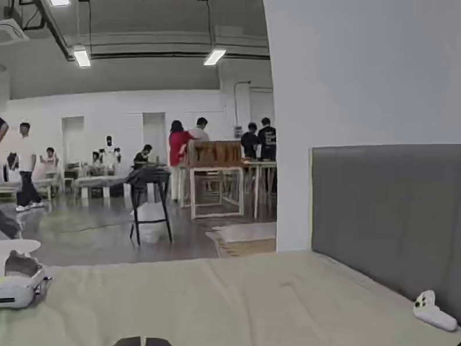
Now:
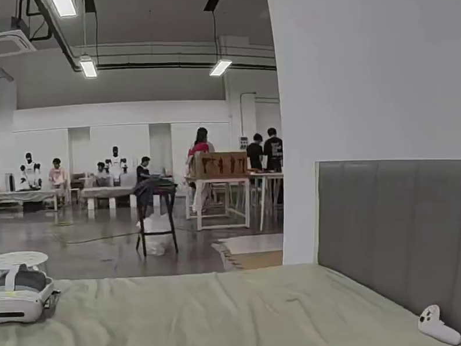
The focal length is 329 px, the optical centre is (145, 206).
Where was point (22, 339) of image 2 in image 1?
[12, 324]
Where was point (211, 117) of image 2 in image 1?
[205, 106]
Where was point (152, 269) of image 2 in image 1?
[145, 257]
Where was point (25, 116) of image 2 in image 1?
[19, 106]
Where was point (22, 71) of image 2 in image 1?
[15, 60]
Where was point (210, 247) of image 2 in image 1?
[204, 235]
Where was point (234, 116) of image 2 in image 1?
[228, 106]
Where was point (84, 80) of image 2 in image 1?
[77, 70]
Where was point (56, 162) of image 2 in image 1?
[50, 151]
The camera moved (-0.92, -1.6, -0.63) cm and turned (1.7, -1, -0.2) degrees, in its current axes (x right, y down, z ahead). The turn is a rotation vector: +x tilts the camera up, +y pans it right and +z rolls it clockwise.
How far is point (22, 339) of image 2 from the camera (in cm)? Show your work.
In image 1: (12, 324)
Lens distortion: too large to triangulate
Estimated depth ~ 65.9 cm
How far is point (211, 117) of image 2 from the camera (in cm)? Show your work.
In image 1: (205, 106)
Lens distortion: small
Without the rotation = (205, 106) rotated by (-1.7, 1, 0.2) degrees = (211, 116)
Disparity in y = 116 - 117 = -1 px, too small to triangulate
Estimated depth ~ 684.2 cm
